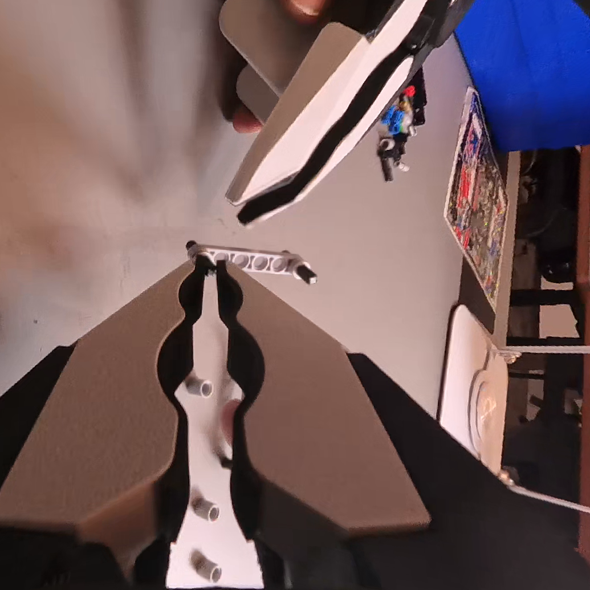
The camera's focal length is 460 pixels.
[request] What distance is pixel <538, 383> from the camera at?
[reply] The camera is 2.538 m from pixel <538, 383>.
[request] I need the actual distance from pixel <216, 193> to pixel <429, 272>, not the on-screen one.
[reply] It's about 0.262 m.
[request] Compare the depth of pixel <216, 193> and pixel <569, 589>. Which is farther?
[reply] Pixel <216, 193>.
